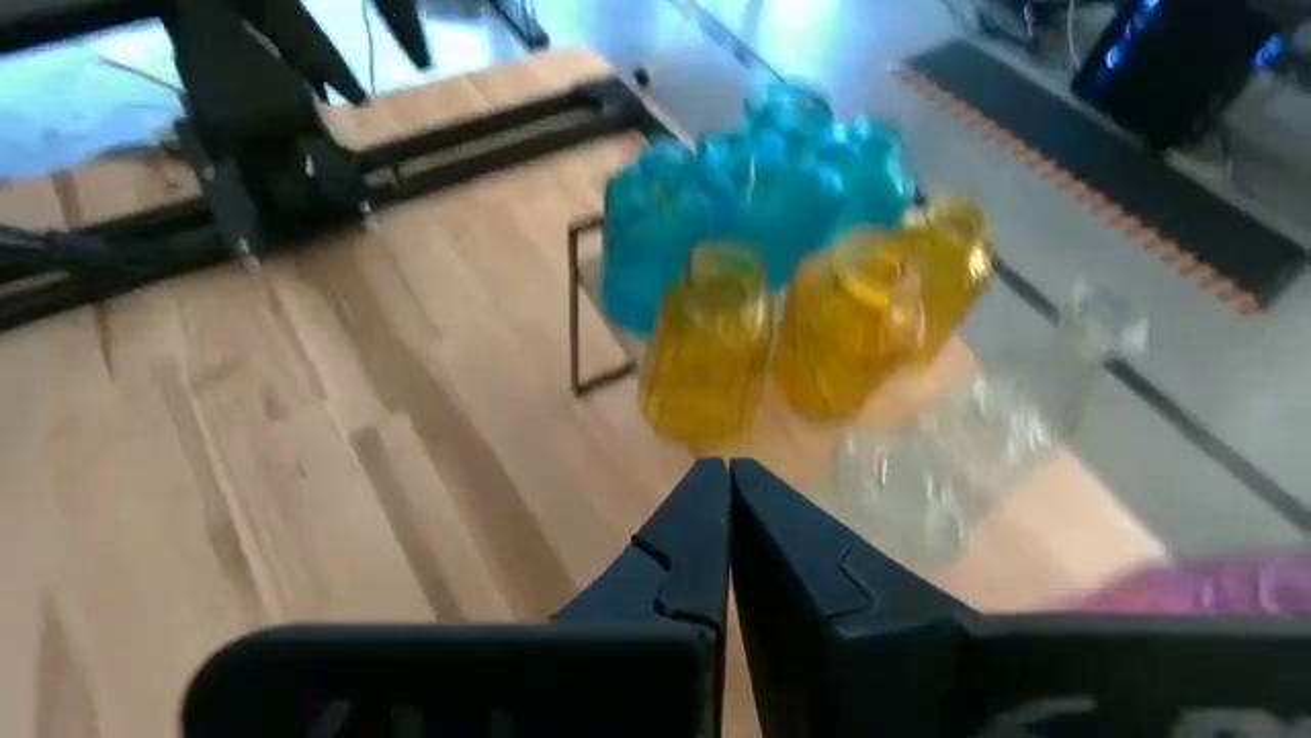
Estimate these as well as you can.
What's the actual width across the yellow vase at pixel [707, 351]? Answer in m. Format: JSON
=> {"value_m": 0.057}
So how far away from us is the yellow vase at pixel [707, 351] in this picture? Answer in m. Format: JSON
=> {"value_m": 0.314}
